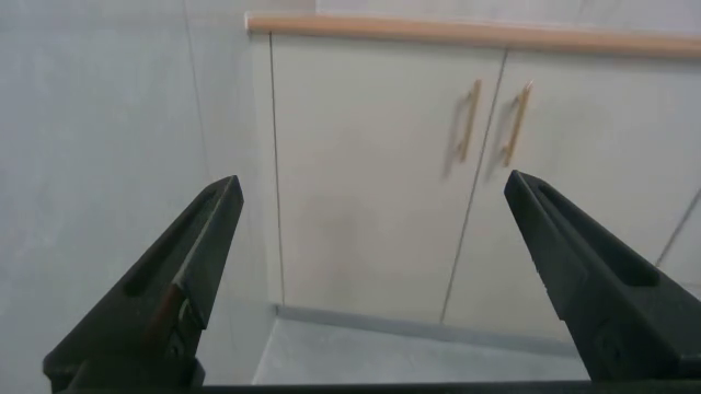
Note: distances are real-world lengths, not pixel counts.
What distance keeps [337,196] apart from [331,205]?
2.6cm

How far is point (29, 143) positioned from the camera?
0.276 meters

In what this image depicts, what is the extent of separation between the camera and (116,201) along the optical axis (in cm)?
37.5

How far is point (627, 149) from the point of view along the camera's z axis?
640mm

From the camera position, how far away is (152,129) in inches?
16.40

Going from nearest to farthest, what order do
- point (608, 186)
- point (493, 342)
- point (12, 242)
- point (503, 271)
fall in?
point (12, 242)
point (608, 186)
point (503, 271)
point (493, 342)

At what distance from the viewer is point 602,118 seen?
61.9 centimetres

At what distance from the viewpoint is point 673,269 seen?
0.749 metres

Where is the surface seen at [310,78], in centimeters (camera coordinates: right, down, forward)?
(-7.0, -22.0, 63.9)

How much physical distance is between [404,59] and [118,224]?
0.487 m

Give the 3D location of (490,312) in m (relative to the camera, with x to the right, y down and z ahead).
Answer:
(0.339, 0.270, 0.859)

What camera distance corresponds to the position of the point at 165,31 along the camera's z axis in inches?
16.42

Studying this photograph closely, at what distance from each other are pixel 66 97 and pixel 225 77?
28.2 cm

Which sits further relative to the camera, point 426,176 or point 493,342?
point 493,342

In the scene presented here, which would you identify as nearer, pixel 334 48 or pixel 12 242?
pixel 12 242

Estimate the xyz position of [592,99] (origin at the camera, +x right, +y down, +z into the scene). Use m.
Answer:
(0.414, -0.175, 0.605)

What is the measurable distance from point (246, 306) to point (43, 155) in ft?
1.794

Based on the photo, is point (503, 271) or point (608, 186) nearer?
point (608, 186)

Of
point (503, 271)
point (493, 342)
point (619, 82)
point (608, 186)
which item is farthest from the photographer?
point (493, 342)

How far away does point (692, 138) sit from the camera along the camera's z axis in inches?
24.39

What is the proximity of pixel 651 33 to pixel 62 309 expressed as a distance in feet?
2.817

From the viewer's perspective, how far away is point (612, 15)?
62.3 centimetres

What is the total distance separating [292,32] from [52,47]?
38.6 cm
